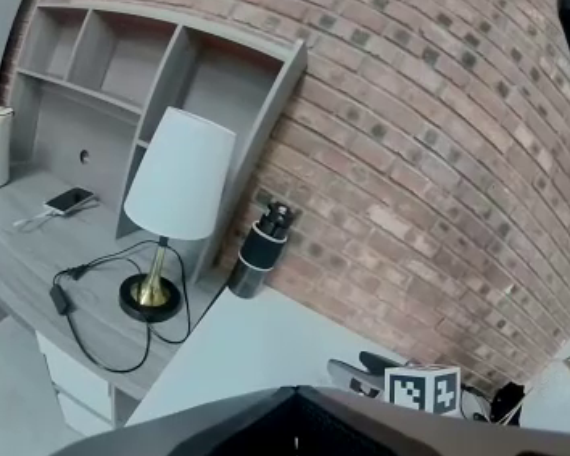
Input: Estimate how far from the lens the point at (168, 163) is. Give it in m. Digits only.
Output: 0.330
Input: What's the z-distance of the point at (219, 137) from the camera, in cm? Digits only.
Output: 35.7
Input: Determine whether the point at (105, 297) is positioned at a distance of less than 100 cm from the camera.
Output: yes
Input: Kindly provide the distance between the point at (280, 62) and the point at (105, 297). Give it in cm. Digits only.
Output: 58.3
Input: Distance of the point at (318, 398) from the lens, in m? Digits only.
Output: 0.084
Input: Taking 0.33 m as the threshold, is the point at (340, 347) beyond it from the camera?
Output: yes
